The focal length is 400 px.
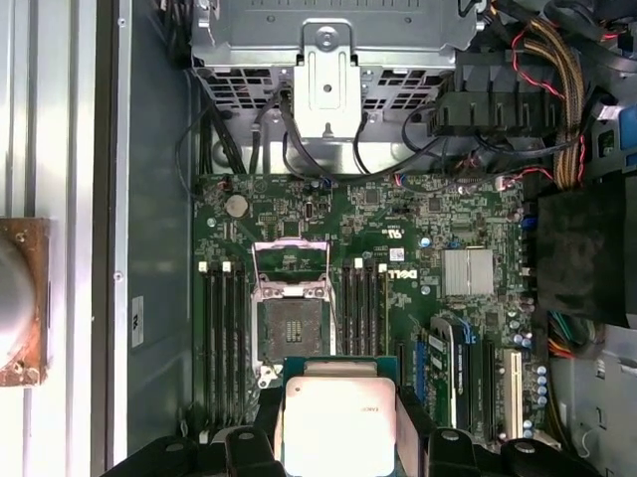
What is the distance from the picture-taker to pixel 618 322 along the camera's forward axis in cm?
25.5

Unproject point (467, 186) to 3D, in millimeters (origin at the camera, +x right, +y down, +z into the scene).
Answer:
(140, -52, 365)

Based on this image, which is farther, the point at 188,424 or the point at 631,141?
the point at 188,424

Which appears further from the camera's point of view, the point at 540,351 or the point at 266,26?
the point at 540,351

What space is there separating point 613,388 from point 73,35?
568 mm

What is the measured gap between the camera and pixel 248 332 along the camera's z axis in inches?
13.97

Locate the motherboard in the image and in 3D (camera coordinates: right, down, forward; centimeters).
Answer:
(438, 214), at (11.2, -2.6, 36.4)

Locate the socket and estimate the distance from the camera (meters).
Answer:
(293, 327), 0.355 meters

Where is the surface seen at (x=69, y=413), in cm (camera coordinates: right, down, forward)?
(-23.5, 16.3, 37.1)

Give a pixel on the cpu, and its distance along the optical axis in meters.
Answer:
(338, 422), 0.149 meters

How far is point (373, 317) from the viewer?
0.36 m

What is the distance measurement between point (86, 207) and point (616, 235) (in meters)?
0.44

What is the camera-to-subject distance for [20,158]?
37.9 centimetres

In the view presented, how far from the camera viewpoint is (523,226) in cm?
36.3

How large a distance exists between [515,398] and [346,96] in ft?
0.97

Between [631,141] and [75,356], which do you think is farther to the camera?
[75,356]

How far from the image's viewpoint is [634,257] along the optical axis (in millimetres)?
245

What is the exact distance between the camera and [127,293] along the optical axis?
21.0 centimetres

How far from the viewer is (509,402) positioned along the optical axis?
1.146 ft

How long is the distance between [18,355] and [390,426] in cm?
37.3
